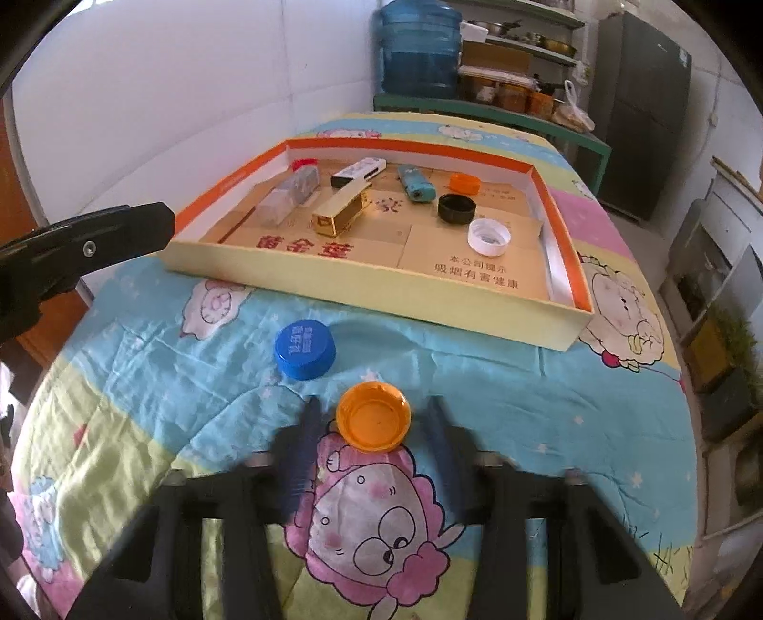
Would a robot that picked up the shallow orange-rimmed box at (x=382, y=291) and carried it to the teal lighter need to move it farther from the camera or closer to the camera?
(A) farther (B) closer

A

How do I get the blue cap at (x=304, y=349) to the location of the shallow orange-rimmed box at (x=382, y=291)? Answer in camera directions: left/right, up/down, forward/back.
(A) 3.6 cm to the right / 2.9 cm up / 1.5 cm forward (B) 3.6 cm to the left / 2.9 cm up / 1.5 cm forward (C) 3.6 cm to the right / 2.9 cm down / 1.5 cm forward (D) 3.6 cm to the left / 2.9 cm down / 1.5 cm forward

A

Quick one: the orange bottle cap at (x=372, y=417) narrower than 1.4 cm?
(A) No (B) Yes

A

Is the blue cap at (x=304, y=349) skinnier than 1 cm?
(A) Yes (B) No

B

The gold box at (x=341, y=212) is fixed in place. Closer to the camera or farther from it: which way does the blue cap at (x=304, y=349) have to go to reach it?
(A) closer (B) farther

B

